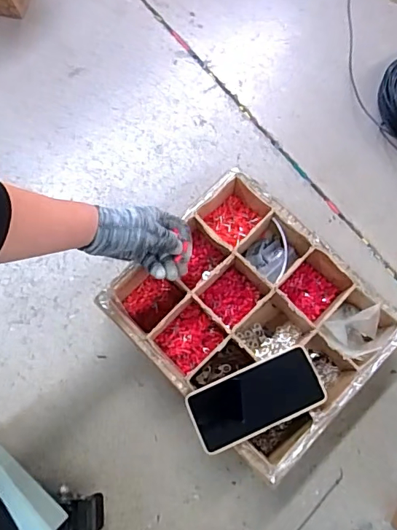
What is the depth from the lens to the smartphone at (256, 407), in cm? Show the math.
Edge pixels: (194, 426), (315, 369)
Actual span across the view ~ 16.9 cm
Apparent span = sqrt((315 - 194)**2 + (426 - 369)**2) = 134 px
Focal length ~ 460 px
Depth = focal length * actual span / apparent span = 460 * 16.9 / 134 = 58.0 cm
